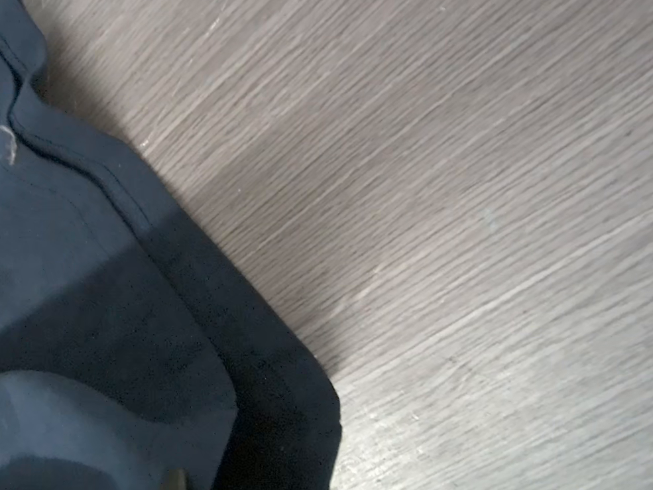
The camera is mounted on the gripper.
[request] Report the depth value at the point at (268,155). No need to be exact.
[reply] 0.19 m
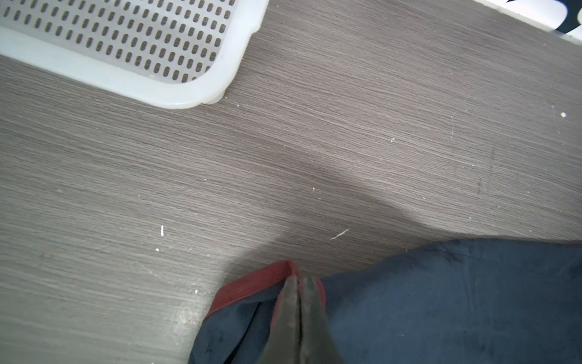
[request] Report the depth value at the point at (138,320). No need to be exact.
[reply] 0.20 m
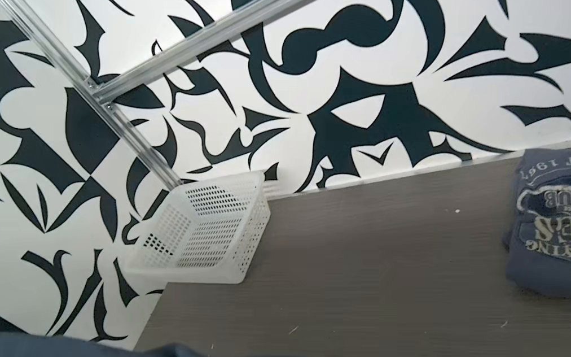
[request] Report the depth value at the point at (154,218). No need to be exact.
[reply] 1.01 m
